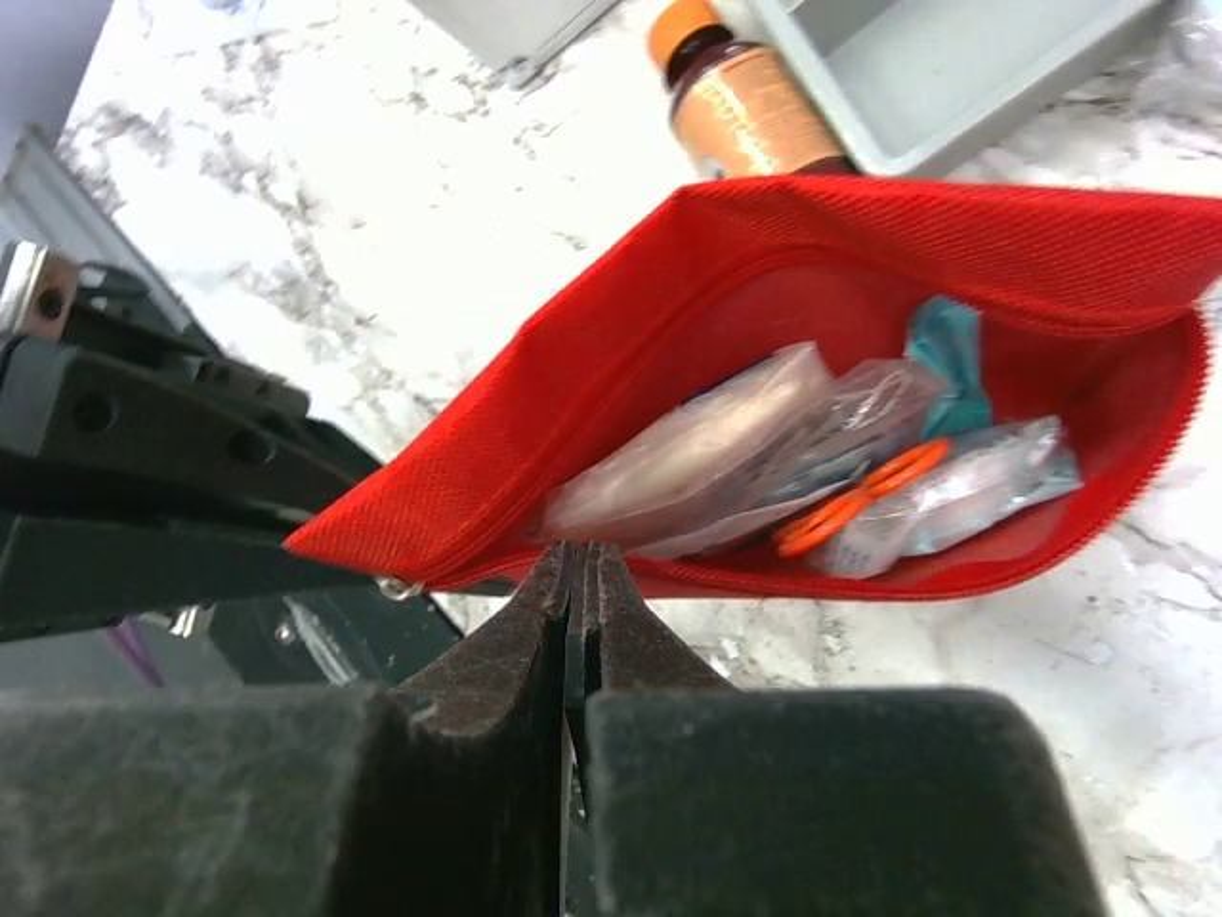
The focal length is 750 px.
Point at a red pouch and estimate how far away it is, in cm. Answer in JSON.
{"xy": [1083, 281], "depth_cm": 11.3}
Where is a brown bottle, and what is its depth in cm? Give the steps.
Pixel: (745, 119)
Endpoints: (682, 143), (787, 70)
Span in pixels = √((787 − 682)² + (143 − 70)²) = 128 px
Actual span ≈ 4.0 cm
Distance = focal length × actual span / span in pixels = 750 × 4.0 / 128 = 23.4 cm
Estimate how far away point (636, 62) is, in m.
0.31
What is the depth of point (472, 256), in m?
0.35
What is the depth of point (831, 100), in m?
0.23
